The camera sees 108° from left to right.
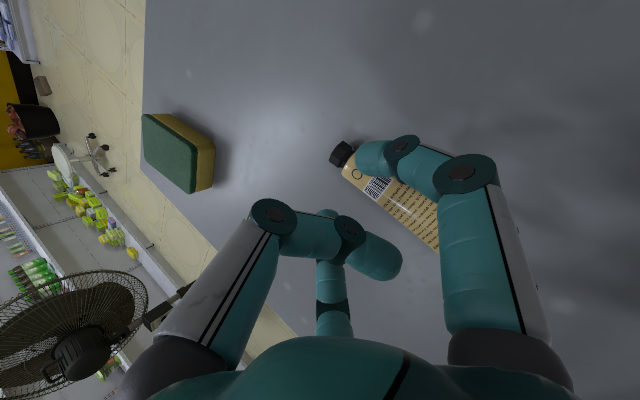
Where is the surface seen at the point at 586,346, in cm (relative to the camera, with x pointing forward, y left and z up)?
(15.4, -17.6, -9.7)

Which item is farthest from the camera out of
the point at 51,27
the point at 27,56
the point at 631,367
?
the point at 27,56

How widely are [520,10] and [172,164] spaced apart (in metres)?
0.323

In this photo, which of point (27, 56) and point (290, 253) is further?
point (27, 56)

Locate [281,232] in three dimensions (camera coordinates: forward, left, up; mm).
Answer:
(83, 14, -12)

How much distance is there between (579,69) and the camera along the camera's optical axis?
0.118 m

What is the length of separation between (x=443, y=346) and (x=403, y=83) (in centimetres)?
22.2

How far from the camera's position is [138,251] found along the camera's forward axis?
2.493m

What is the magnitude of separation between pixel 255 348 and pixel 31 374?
1446 millimetres

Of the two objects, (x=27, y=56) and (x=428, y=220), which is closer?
(x=428, y=220)

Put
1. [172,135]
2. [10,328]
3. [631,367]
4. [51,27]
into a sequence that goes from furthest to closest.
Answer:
[51,27], [10,328], [172,135], [631,367]

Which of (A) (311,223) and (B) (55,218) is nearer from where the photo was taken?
(A) (311,223)

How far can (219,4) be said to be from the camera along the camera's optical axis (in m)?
0.210

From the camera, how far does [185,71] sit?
10.24 inches

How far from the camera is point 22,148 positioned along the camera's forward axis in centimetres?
286.6

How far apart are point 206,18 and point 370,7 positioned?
16.4 cm

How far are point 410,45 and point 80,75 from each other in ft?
10.237

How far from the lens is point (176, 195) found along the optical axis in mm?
357

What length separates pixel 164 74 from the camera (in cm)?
28.0

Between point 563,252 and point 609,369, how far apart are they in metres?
0.087

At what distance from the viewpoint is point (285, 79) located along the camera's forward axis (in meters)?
0.202

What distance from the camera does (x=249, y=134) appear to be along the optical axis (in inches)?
9.55

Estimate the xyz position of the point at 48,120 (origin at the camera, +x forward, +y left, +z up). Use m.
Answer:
(2.678, 3.118, 0.913)
